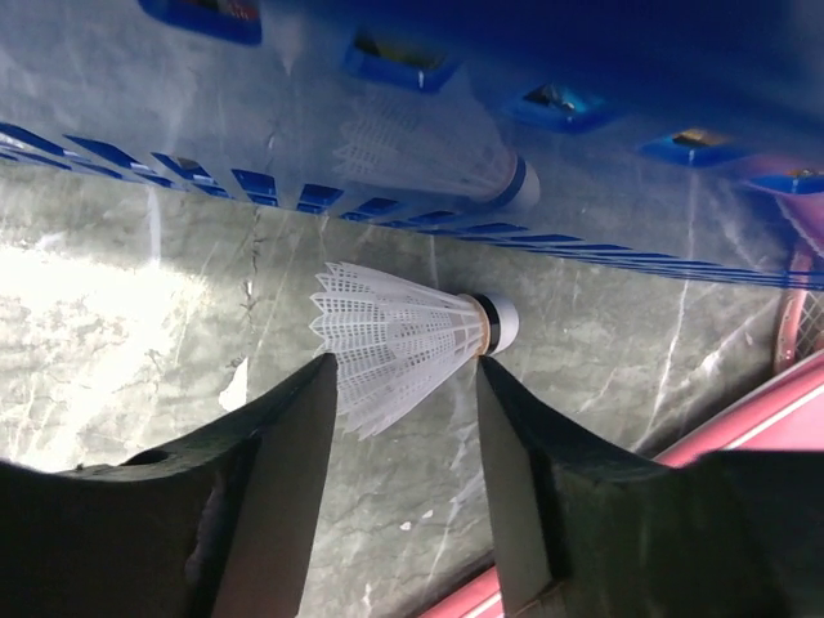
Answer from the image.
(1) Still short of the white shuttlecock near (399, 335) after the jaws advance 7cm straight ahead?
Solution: No.
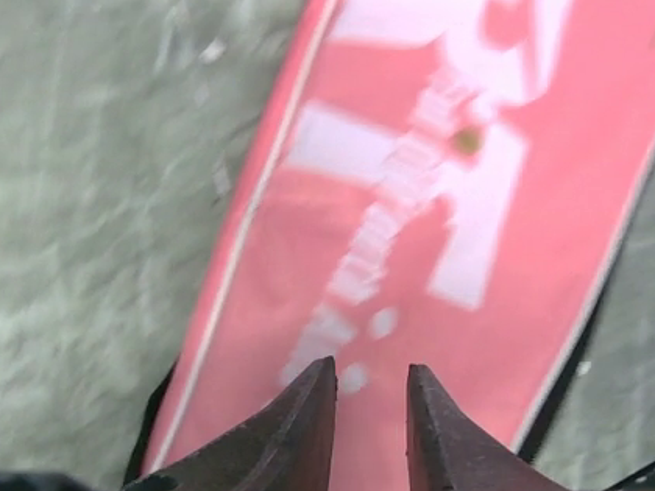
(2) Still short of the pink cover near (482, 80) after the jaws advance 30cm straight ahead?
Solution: No.
